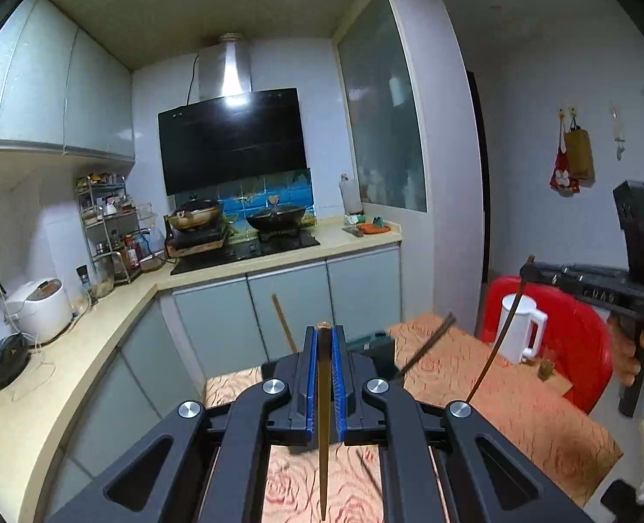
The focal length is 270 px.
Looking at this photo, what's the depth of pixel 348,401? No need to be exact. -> 7 cm, roughly.
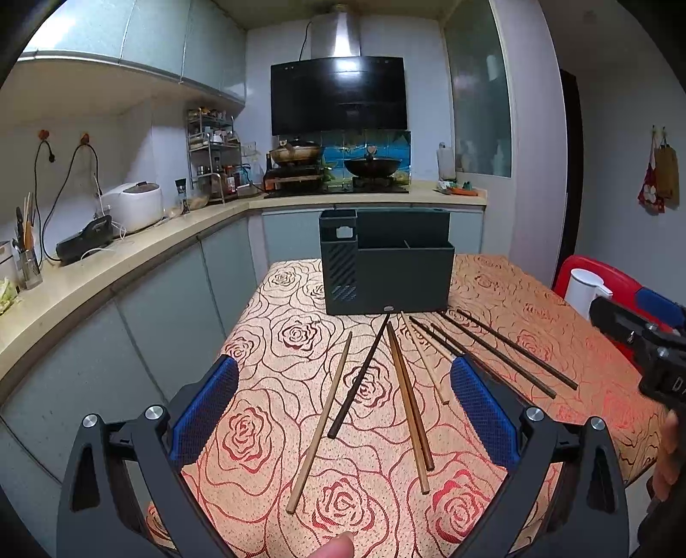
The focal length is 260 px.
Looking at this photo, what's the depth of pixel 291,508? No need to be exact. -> 15 cm, roughly.
